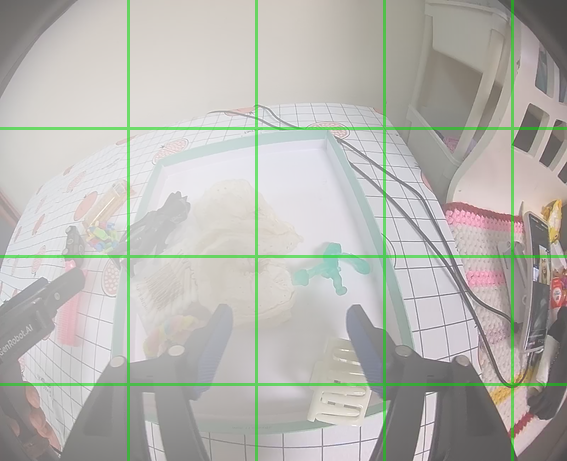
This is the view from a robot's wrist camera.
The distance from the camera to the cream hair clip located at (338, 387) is 10 cm.
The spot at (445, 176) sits 27 cm from the camera.
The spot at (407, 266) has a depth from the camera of 18 cm.
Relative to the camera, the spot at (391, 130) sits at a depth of 30 cm.
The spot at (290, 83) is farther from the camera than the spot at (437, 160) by 6 cm.
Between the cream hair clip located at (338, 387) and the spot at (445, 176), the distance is 35 cm.
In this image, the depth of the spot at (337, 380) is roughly 10 cm.
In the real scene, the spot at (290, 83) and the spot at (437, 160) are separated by 32 cm, point to point.
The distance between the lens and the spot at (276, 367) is 15 cm.
